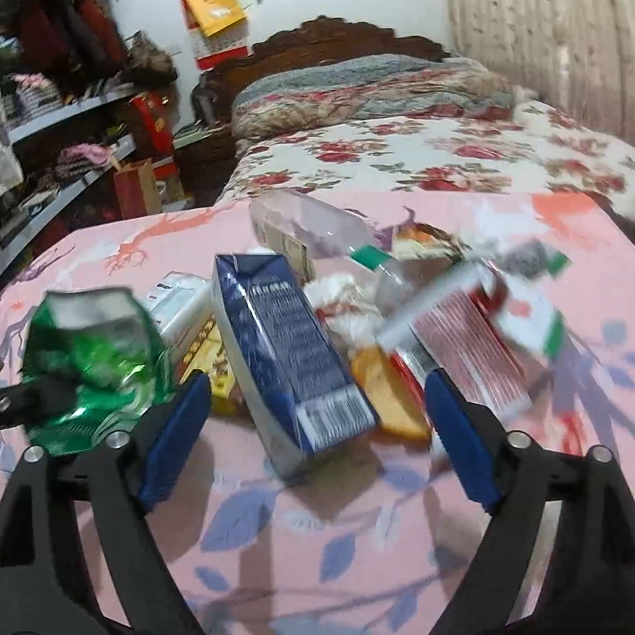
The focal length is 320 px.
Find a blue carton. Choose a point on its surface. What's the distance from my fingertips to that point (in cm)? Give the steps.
Where the fingertips would meet: pixel (319, 384), depth ≈ 12.9 cm
Blue carton: pixel (280, 350), depth ≈ 15.0 cm
Forward = object depth − fingertip depth = 15.0 − 12.9 = 2.1 cm
Right of the fingertips ≈ -1.8 cm
Down from the fingertips ≈ -1.1 cm
Total distance = √(forward² + right² + down²) = √(2.1² + (-1.8)² + (-1.1)²) = 3.0 cm
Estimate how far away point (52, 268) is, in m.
0.454
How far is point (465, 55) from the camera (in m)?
1.600
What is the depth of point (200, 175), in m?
1.806
